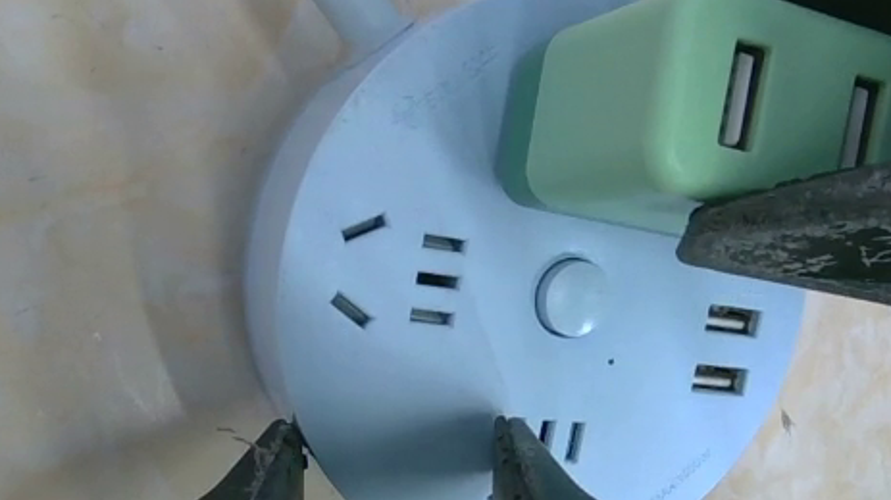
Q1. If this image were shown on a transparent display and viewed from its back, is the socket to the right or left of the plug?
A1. right

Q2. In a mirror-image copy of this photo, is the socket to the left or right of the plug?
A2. right

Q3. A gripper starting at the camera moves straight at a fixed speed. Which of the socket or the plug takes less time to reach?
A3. the plug

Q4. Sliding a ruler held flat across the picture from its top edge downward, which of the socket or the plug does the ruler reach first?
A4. the plug

